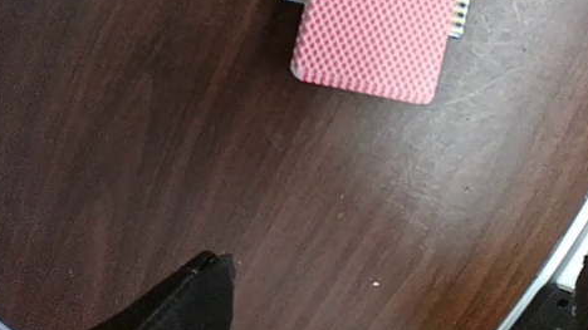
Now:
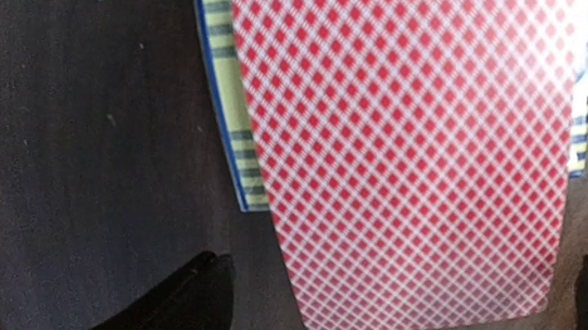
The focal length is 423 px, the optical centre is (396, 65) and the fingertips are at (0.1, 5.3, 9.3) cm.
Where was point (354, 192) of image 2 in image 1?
[354, 3]
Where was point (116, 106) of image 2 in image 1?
out of view
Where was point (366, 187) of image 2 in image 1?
[361, 2]
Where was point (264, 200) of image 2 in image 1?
out of view
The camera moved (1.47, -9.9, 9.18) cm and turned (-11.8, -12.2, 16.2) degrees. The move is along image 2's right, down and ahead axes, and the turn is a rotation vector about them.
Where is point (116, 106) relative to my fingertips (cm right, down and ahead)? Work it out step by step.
In image 1: out of view, so can't triangulate
Depth by eye: about 11.3 cm
Right of the camera: about -8.8 cm
Down from the camera: about 1.3 cm
From the fingertips = (right, down, depth) - fingertips = (-8.8, 1.3, 11.3) - (0.1, 5.3, 9.3) = (-8.9, -4.0, 2.0) cm
Between the fingers? no
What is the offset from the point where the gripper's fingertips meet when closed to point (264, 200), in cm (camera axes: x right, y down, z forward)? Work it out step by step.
In image 1: out of view, so can't triangulate
Depth by eye: about 9.8 cm
Right of the camera: about -3.3 cm
Down from the camera: about 3.4 cm
From the fingertips = (right, down, depth) - fingertips = (-3.3, 3.4, 9.8) - (0.1, 5.3, 9.3) = (-3.4, -1.9, 0.5) cm
Between the fingers? maybe
